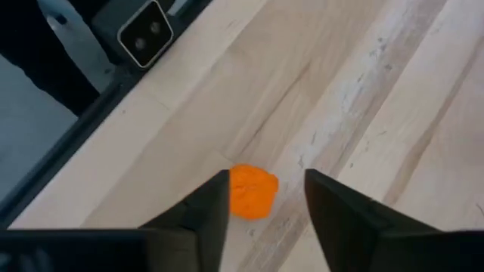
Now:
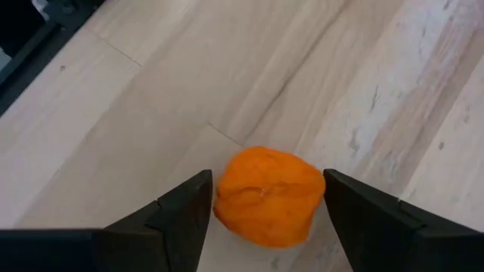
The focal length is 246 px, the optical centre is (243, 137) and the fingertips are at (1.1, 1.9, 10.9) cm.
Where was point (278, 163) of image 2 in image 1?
[254, 172]
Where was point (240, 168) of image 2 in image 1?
[233, 175]
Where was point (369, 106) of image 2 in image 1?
[311, 140]
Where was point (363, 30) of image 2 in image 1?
[308, 94]
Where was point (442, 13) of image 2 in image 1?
[356, 85]
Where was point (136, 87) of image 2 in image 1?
[170, 125]
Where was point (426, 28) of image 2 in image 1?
[347, 94]
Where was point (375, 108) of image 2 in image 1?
[314, 142]
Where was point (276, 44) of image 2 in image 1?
[257, 99]
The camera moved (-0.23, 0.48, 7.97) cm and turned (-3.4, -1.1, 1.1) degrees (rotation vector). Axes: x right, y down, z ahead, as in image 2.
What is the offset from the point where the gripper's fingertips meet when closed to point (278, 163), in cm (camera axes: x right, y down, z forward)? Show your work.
Match in image 1: (254, 172)
Lens distortion: small
Corrected for the turn = (254, 172) rotated by (3.4, 1.1, -1.1) degrees = (259, 157)
Disparity in x = 259 - 278 = -19 px
Pixels from centre = 259 - 243 = 16 px
Depth = (focal length * move right - pixels from centre * move ahead) / disparity = (246 * (-0.23) - 16 * 7.97) / (-19) = (-56.58 - 127.52) / (-19) = -184.1 / (-19) = 9.7 cm
Right of the camera = (x - centre x) * depth / focal length = (278 - 243) * 9.7 / 246 = 1.4 cm
Down from the camera = (y - centre y) * depth / focal length = (163 - 137) * 9.7 / 246 = 1.0 cm
From the fingertips = (right, down, depth) - fingertips = (1.4, 1.0, 9.7) - (1.1, 1.9, 10.9) = (0.3, -0.9, -1.2) cm
If I closed now, would that point be between the fingertips? maybe
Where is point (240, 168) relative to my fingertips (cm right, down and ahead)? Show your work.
Match in image 1: (233, 175)
Lens distortion: small
Corrected for the turn = (233, 175) rotated by (3.4, 1.1, -1.1) degrees = (238, 160)
Disparity in y = 160 - 168 = -8 px, too small to triangulate
Depth: about 9.1 cm
Right of the camera = (x - centre x) * depth / focal length = (240 - 243) * 9.1 / 246 = -0.1 cm
Down from the camera = (y - centre y) * depth / focal length = (168 - 137) * 9.1 / 246 = 1.1 cm
From the fingertips = (right, down, depth) - fingertips = (-0.1, 1.1, 9.1) - (1.1, 1.9, 10.9) = (-1.2, -0.8, -1.8) cm
If I closed now, would that point be between the fingertips? maybe
